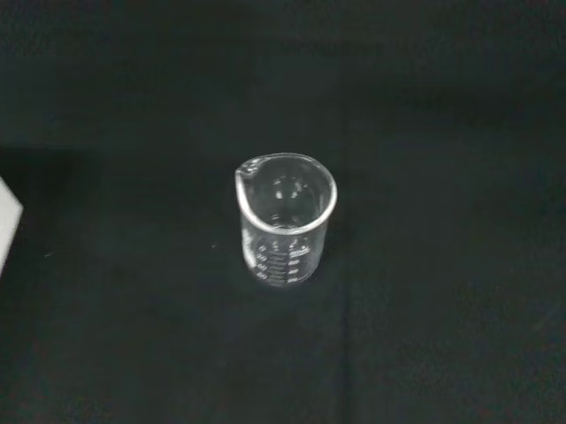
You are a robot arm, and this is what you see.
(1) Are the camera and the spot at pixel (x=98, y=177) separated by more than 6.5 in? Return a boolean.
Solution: True
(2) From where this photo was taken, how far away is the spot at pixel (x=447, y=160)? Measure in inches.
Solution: About 15.8 in.
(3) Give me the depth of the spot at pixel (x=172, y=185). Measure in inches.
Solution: About 15.0 in.
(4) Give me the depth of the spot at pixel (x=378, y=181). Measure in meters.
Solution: About 0.388 m.
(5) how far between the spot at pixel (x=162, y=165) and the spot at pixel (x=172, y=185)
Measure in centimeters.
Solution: About 1.9 cm.
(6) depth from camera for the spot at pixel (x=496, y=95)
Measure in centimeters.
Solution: About 43.6 cm.
